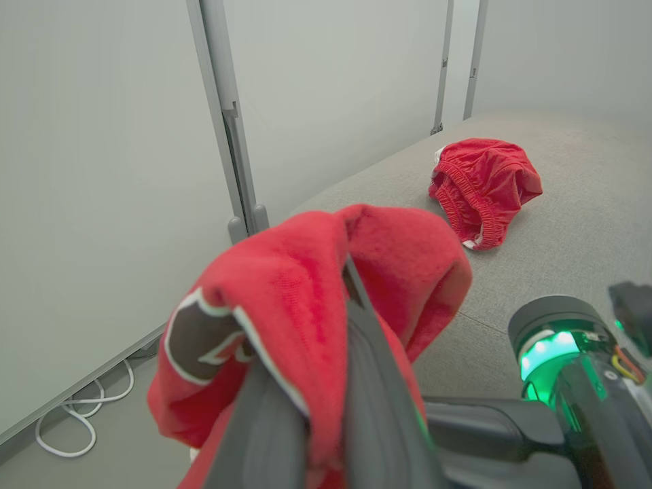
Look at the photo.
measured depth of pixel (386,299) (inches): 4.6
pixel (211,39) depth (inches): 25.1
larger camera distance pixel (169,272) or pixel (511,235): pixel (169,272)
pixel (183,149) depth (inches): 26.4
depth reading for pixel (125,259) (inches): 25.7
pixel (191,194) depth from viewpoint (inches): 28.2
